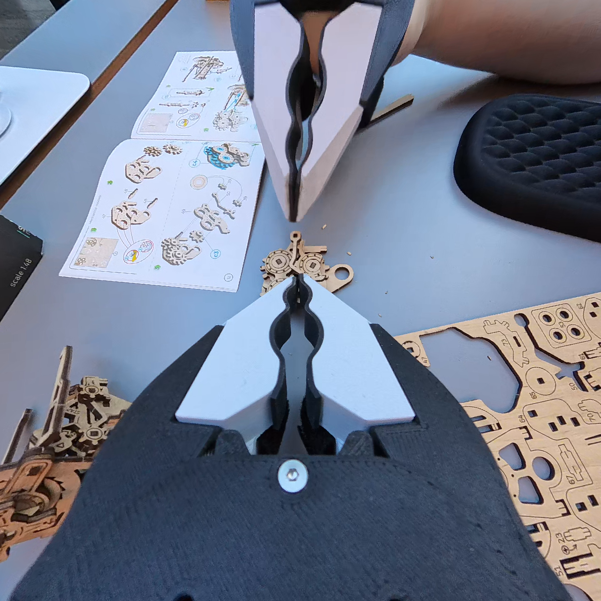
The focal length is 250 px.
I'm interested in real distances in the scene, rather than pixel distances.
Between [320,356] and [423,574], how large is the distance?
5.1 centimetres

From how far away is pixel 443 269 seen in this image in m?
0.176

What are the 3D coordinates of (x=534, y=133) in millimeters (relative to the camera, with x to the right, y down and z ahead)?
(182, -130, 196)

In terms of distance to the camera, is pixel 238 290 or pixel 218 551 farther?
pixel 238 290

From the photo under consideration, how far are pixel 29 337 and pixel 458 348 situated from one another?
28.4 cm

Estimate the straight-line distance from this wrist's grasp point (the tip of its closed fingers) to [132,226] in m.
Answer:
0.153

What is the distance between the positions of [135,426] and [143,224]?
19.0cm

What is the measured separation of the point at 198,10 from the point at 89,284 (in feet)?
1.354

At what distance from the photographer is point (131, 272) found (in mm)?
189

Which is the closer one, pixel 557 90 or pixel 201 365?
pixel 201 365

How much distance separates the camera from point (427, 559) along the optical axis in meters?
0.040

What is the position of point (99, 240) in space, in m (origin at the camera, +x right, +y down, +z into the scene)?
(-0.162, -0.048, 0.203)

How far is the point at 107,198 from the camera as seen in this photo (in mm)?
215

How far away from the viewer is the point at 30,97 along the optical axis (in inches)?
11.03

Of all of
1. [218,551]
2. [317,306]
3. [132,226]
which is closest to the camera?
[218,551]

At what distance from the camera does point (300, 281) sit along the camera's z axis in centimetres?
12.5

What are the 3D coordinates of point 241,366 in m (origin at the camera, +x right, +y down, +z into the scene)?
(-0.018, 0.021, 0.079)

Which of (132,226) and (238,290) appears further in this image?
(132,226)

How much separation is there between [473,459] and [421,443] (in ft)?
0.035

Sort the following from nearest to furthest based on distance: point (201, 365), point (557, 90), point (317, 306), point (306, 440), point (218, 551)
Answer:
point (218, 551) → point (201, 365) → point (317, 306) → point (306, 440) → point (557, 90)

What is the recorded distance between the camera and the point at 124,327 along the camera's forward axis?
0.567 ft

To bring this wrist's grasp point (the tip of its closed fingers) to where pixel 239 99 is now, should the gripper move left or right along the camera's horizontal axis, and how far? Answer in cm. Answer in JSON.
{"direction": "left", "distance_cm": 6.2}

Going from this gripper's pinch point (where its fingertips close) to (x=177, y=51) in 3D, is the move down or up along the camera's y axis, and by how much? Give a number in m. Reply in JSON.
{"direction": "up", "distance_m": 0.289}

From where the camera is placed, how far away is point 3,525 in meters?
0.087

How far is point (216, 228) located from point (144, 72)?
257 millimetres

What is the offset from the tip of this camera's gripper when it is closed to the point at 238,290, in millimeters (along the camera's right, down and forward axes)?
(-43, 7, 26)

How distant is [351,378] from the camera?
7.5 centimetres
